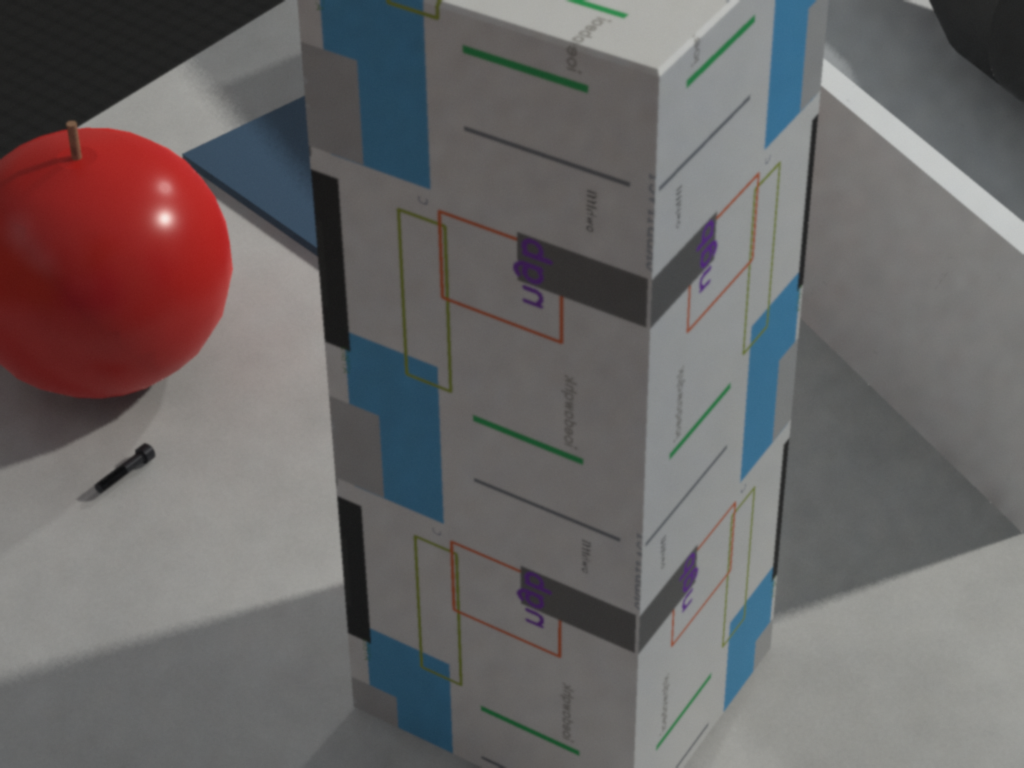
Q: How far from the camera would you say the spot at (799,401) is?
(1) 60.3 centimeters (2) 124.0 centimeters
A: 1
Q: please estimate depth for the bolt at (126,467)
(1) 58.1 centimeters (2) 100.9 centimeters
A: 1
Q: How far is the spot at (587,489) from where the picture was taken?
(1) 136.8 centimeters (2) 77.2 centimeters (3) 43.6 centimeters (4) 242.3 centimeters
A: 3
